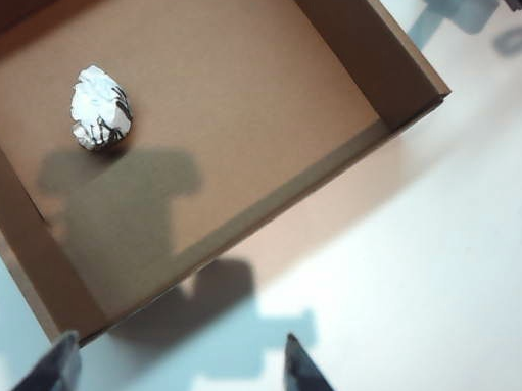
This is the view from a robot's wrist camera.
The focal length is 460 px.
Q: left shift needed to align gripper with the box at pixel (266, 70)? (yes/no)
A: No.
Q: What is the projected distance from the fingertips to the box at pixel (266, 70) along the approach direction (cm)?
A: 20.6
